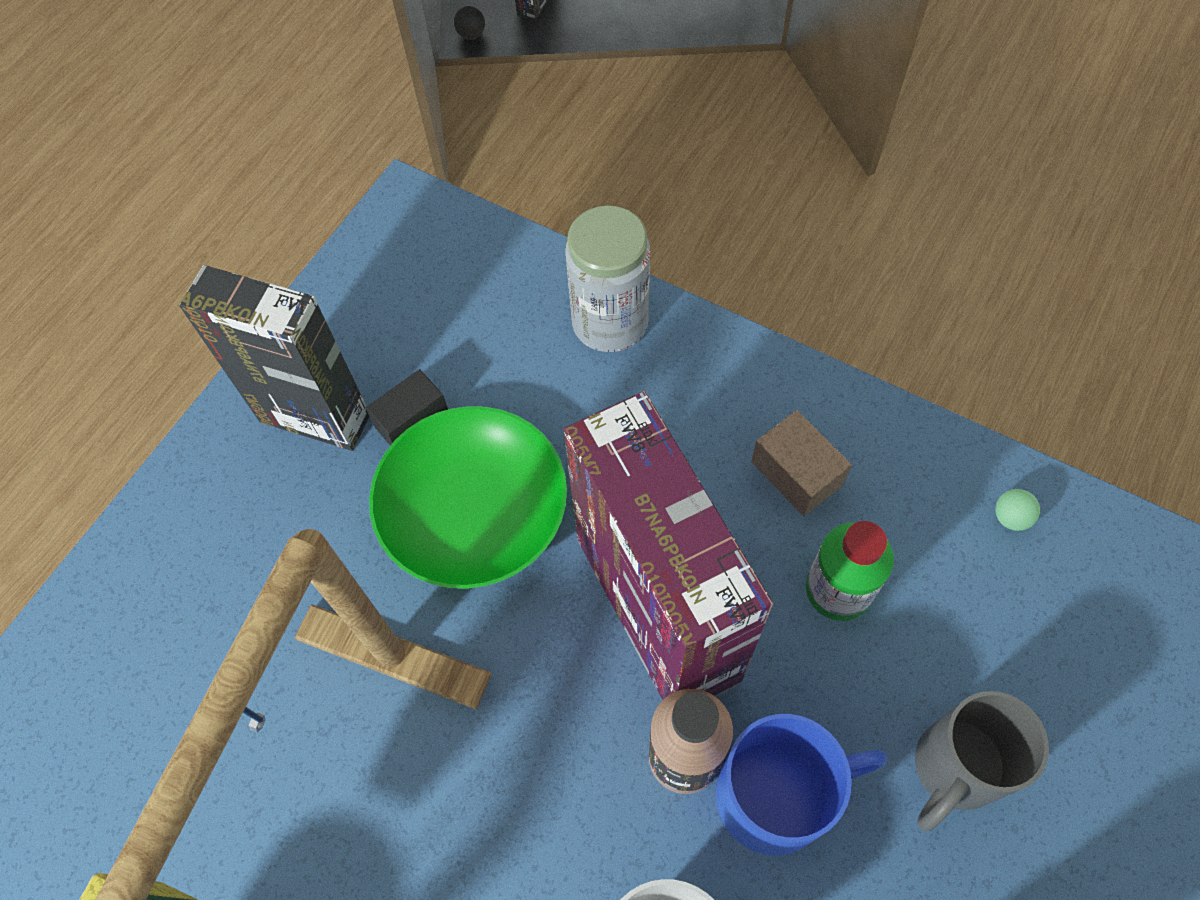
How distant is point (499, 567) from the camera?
87.2cm

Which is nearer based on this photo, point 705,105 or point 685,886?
point 685,886

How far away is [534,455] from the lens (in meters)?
0.912

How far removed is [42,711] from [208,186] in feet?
3.993

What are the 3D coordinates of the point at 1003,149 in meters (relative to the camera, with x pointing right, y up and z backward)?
(0.694, 0.517, -1.827)

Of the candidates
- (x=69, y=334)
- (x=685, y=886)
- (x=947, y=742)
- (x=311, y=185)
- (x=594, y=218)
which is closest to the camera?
(x=685, y=886)

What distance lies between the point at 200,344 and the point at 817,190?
3.438 feet

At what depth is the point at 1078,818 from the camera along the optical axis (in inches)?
31.11

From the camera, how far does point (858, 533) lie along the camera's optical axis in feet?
2.538

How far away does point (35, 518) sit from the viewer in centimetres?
157.5

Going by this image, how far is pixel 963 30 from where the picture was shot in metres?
1.949

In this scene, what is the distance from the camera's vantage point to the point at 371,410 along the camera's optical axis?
90.9cm

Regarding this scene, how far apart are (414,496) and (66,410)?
39.62 inches

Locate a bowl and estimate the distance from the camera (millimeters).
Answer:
[467,497], 912 millimeters

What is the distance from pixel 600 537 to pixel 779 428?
0.211 metres

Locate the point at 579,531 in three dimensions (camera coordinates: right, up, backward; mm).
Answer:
(-17, -66, -858)

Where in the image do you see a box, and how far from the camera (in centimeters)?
(800, 462), 87.5 centimeters

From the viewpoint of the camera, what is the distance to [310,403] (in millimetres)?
869

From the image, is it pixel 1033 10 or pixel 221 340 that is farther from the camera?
pixel 1033 10
